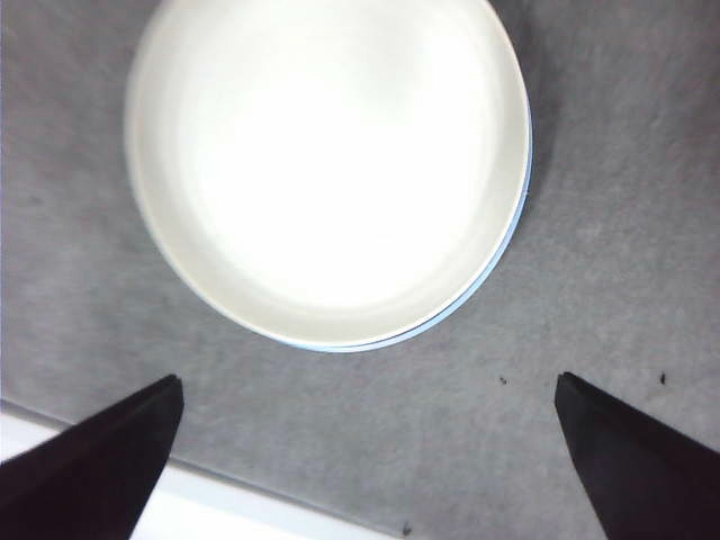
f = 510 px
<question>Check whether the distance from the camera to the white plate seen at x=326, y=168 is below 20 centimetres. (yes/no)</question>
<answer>no</answer>
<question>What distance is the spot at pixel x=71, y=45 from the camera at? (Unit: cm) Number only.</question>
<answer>31.6</answer>
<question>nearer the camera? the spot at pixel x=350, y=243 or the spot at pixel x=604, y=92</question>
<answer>spot at pixel x=604, y=92</answer>
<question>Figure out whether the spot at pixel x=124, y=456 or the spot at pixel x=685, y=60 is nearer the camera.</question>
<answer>spot at pixel x=124, y=456</answer>
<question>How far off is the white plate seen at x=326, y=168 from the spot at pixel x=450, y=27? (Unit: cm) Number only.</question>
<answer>9.3</answer>
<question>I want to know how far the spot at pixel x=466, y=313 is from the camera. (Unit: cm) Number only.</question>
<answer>27.5</answer>
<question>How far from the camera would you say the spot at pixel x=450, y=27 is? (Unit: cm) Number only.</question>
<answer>24.2</answer>
